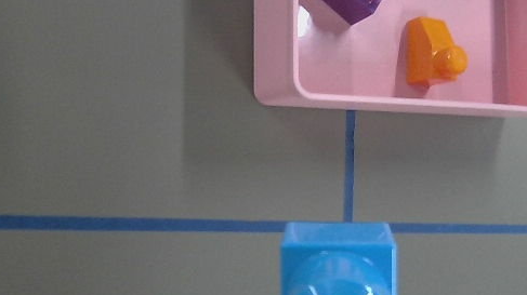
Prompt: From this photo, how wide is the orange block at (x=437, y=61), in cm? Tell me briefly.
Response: Edge to edge, the orange block at (x=437, y=61) spans 5.5 cm.

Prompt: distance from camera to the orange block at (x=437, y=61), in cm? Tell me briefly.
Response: The distance between the lens and the orange block at (x=437, y=61) is 47.4 cm.

